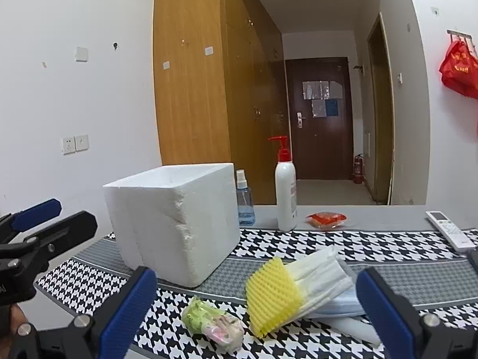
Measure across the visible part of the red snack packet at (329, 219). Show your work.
Real span ≈ 8.4 cm
Opposite edges: (309, 222), (346, 218)
Span in the image = √((346 - 309)² + (222 - 218)²) = 37 px
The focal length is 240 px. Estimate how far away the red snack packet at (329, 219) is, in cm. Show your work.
Distance = focal length · real span / span in the image = 240 · 8.4 / 37 = 54.5 cm
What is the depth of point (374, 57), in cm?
220.5
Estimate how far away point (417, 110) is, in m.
1.248
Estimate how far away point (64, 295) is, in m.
0.305
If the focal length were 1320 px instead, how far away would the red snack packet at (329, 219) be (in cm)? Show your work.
Distance = focal length · real span / span in the image = 1320 · 8.4 / 37 = 299.7 cm
